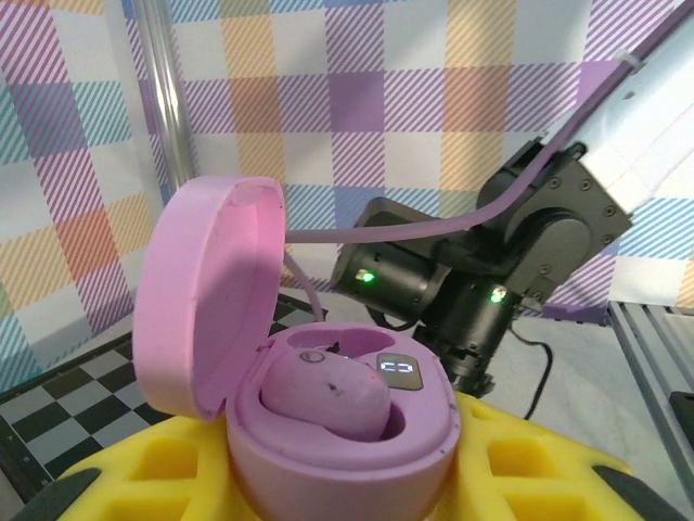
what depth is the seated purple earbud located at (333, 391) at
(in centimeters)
6.3 cm
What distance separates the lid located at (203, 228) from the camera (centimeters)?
5.5 cm
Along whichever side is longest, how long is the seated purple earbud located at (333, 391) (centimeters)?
2.0 cm
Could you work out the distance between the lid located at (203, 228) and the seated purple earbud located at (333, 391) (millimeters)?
30 mm
